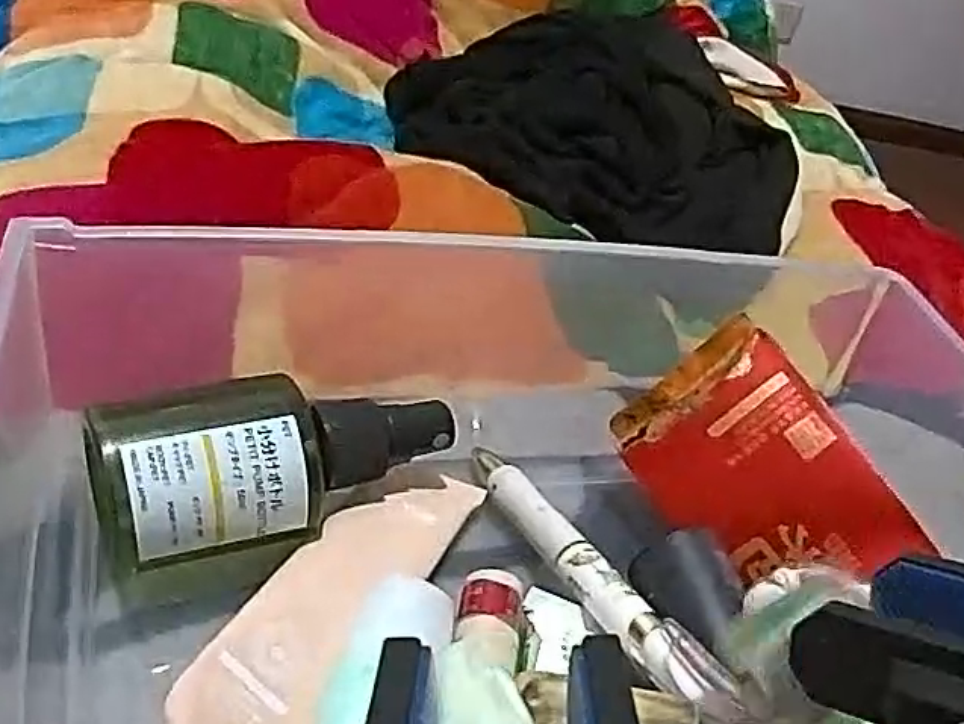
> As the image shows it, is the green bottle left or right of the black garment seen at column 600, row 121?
left
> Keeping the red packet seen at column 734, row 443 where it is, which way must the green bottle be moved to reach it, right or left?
right
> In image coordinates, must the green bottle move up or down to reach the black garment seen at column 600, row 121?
up
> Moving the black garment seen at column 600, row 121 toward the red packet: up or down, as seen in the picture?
down
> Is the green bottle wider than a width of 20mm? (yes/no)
yes
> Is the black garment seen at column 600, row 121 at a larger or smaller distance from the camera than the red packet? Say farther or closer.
farther
